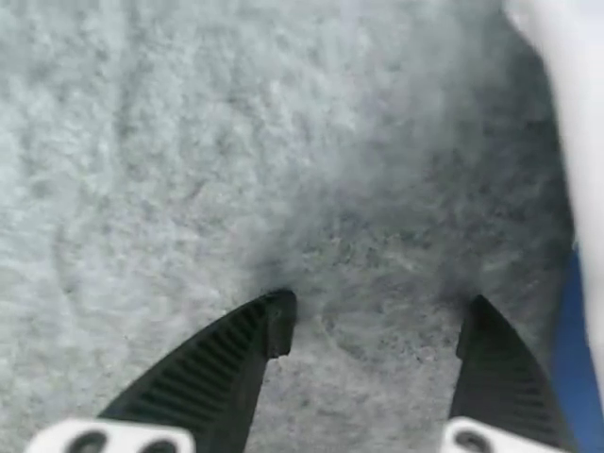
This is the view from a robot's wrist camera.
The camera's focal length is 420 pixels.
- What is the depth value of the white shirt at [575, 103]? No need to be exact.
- About 65 mm.
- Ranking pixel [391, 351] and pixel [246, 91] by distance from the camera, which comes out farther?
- Pixel [391, 351].
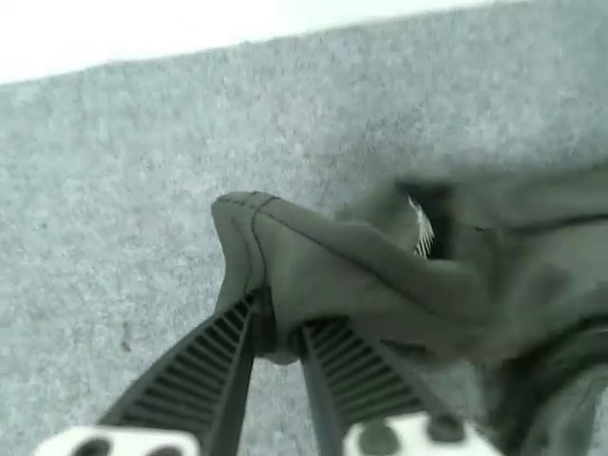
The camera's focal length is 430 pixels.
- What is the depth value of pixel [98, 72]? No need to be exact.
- About 347 mm.
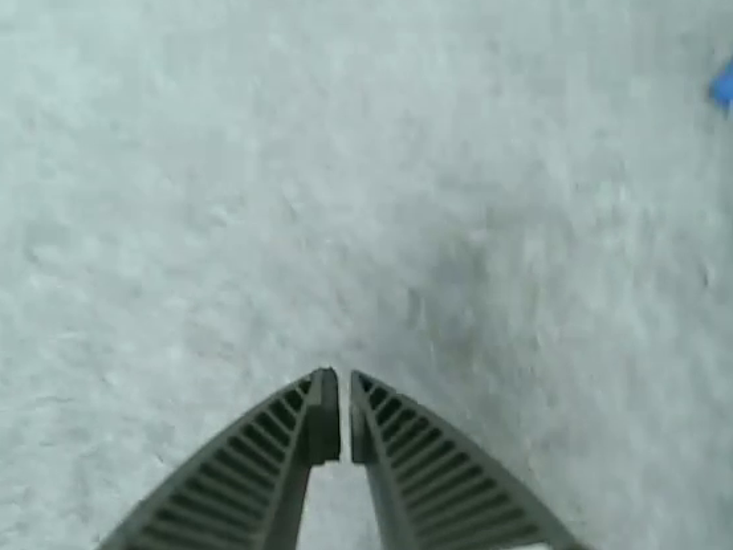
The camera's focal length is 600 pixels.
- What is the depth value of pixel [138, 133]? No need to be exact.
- About 366 mm.
